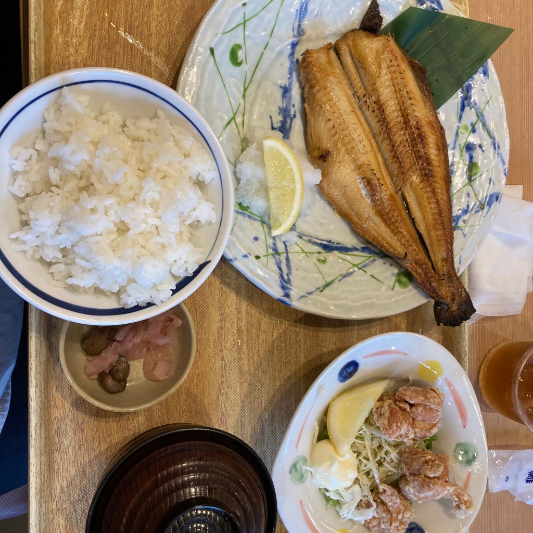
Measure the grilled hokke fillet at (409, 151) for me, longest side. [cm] 25.9
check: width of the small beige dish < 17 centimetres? Yes.
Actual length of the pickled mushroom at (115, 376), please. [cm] 2.8
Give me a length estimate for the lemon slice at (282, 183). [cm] 7.2
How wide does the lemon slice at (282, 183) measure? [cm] 2.8
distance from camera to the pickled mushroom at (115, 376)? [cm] 45.0
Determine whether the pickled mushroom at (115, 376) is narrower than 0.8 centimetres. No.
